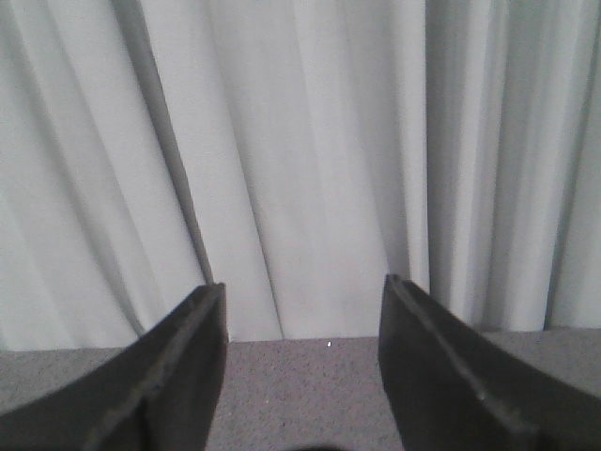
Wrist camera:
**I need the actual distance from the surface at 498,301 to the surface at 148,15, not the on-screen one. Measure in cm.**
Approximately 64 cm.

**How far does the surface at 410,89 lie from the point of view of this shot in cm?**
Approximately 57 cm.

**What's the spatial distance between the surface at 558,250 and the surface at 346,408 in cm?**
Approximately 39 cm.

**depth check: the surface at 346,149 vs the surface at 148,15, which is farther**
The surface at 346,149.

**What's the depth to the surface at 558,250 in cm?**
Approximately 70 cm.

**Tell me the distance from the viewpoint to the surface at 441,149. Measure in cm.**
Approximately 63 cm.

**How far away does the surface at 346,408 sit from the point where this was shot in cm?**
Approximately 61 cm.

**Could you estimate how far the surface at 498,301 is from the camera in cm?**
Approximately 73 cm.

